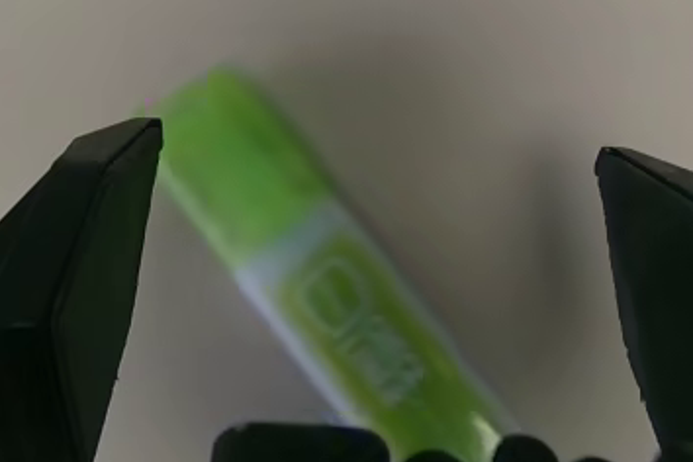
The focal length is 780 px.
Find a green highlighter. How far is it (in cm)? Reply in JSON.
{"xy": [239, 169], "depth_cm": 14.3}
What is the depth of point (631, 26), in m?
0.157
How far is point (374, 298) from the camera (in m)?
0.136
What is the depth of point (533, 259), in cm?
15.1
